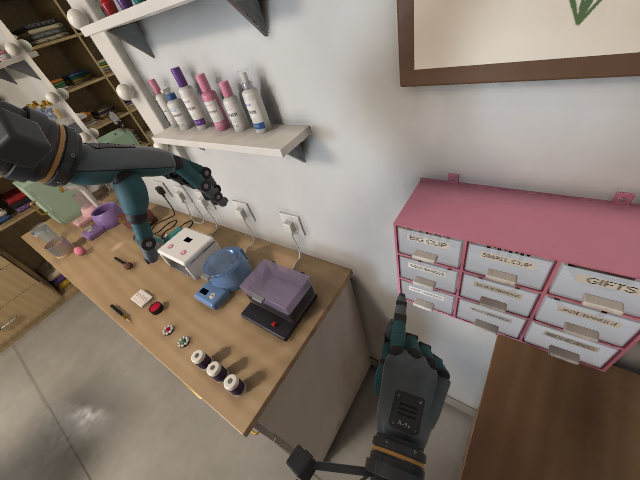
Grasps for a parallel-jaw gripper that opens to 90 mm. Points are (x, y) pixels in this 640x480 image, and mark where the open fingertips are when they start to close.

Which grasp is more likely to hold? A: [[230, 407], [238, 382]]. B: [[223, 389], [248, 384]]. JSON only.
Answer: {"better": "B", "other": "finger_hits_object"}

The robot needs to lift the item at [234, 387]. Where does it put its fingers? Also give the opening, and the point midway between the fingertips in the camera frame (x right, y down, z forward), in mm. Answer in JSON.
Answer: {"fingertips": [[227, 396], [243, 376]], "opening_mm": 56, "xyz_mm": [-213, 370, 727]}

